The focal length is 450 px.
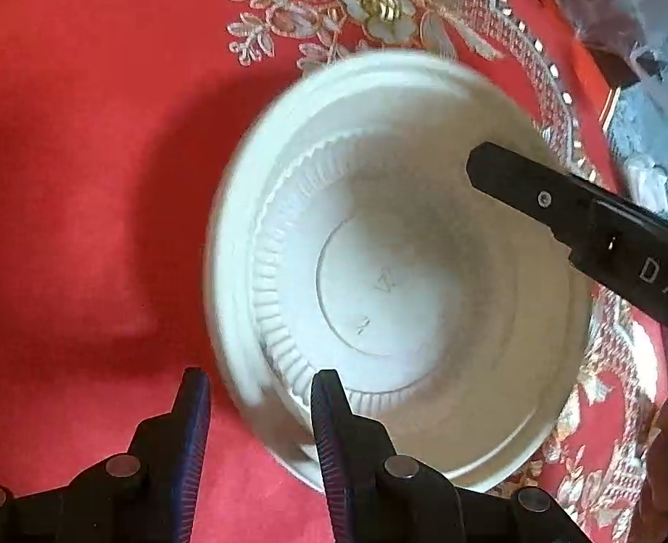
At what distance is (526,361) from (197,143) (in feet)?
0.496

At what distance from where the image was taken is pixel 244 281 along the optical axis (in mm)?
107

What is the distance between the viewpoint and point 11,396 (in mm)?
115

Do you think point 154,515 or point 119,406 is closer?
point 154,515

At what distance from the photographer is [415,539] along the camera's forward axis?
6.2 cm

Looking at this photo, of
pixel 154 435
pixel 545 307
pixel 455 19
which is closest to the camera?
pixel 154 435

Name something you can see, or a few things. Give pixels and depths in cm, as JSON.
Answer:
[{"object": "cream ribbed bowl", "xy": [402, 282], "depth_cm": 17.8}]

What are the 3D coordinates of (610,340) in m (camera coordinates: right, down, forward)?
(0.179, 0.042, 0.244)

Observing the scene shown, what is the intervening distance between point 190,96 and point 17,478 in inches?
6.00

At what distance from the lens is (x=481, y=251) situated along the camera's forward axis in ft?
0.617

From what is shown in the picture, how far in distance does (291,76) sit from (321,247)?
0.238ft

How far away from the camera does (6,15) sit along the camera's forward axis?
0.404ft

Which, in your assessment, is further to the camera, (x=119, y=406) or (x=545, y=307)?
(x=545, y=307)

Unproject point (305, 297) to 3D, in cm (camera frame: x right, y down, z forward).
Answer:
(-1.0, 0.9, 15.8)

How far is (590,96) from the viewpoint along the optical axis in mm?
274

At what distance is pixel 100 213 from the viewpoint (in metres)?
0.135

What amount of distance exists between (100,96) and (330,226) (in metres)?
0.099

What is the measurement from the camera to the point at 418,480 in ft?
0.247
